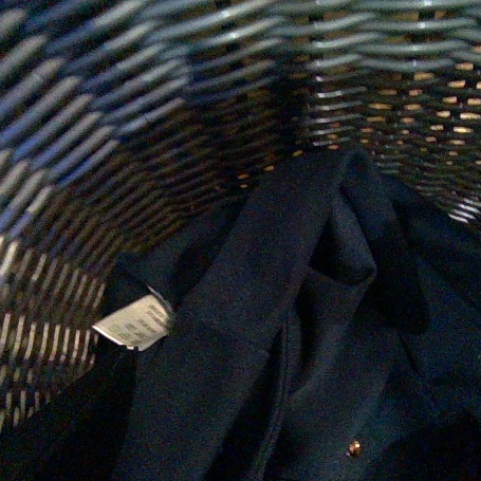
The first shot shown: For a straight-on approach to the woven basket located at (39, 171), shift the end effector 9 centimeters to the left and 2 centimeters up.
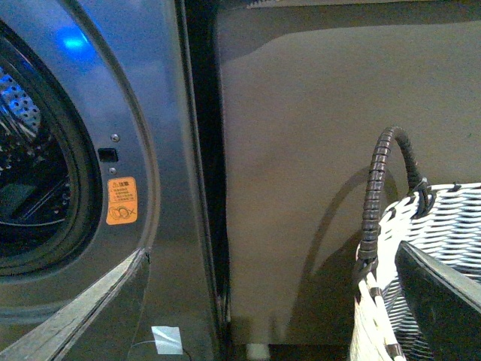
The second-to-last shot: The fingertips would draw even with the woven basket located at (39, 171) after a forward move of 7 centimeters.
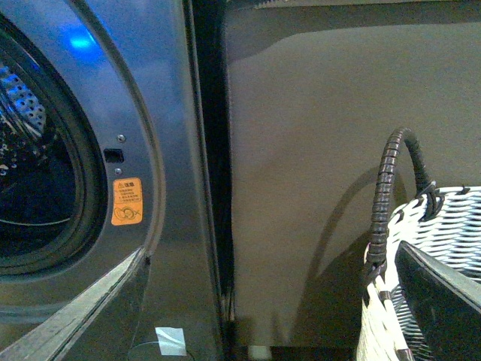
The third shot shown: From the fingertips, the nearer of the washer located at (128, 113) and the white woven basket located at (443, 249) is the washer.
